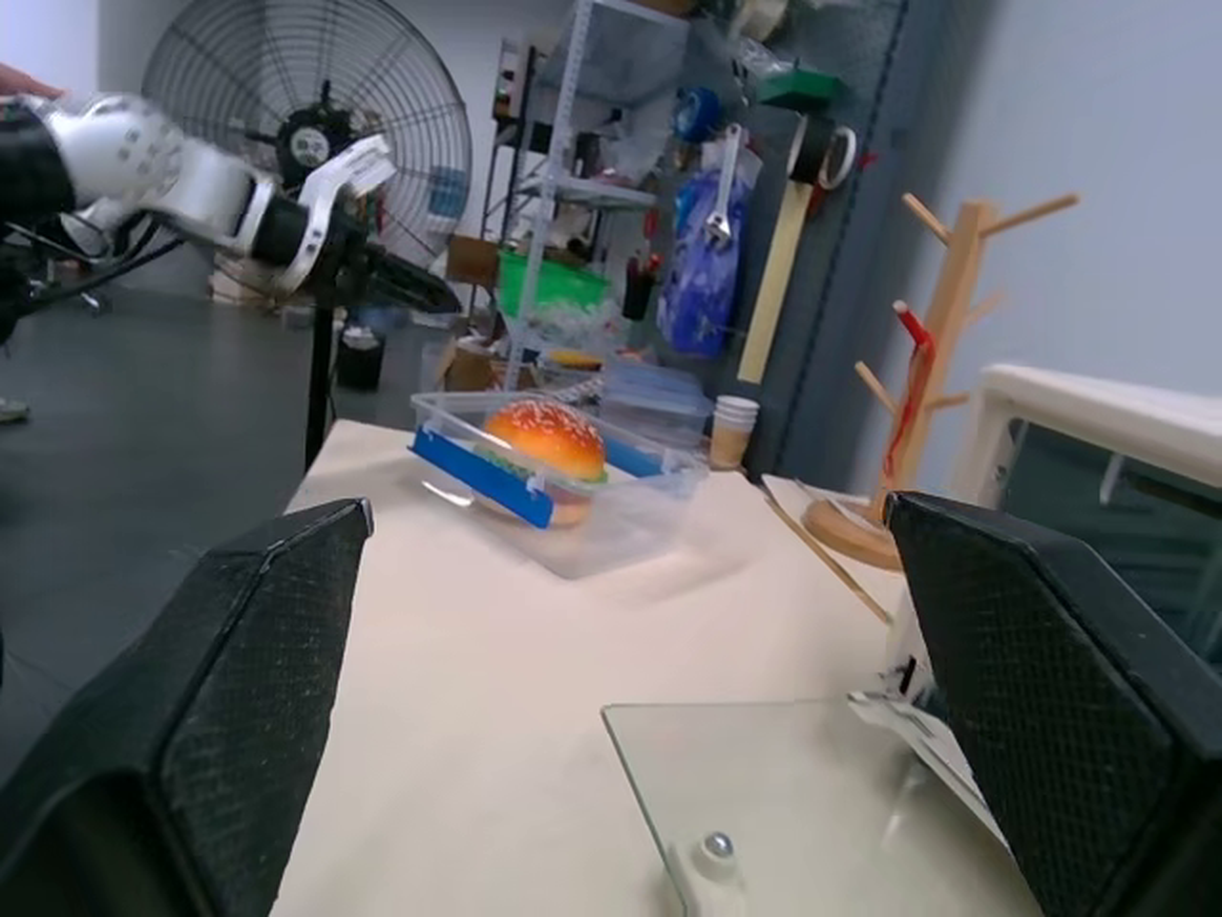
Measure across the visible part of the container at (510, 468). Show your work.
Real size ≈ 19.8 cm
Edge pixels: (416, 431), (675, 534)
Size in pixels = √((675 - 416)² + (534 - 431)²) = 279 px
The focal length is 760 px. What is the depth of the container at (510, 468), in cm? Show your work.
Distance from the camera = focal length · real size / size in pixels = 760 · 19.8 / 279 = 53.9 cm
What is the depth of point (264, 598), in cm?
7.1
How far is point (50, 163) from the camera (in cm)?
35.6
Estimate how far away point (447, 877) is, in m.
0.25
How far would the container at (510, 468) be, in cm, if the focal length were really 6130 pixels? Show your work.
Distance from the camera = focal length · real size / size in pixels = 6130 · 19.8 / 279 = 435.0 cm
